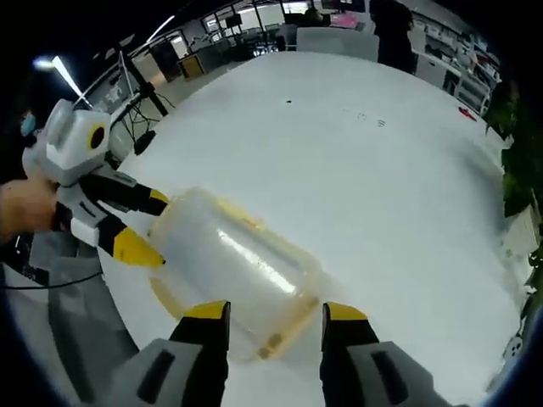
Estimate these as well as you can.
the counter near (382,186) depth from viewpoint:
8.7 inches
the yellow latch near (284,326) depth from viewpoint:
6.8 inches
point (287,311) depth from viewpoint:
7.1 inches
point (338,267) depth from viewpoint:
7.5 inches
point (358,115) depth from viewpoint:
11.6 inches
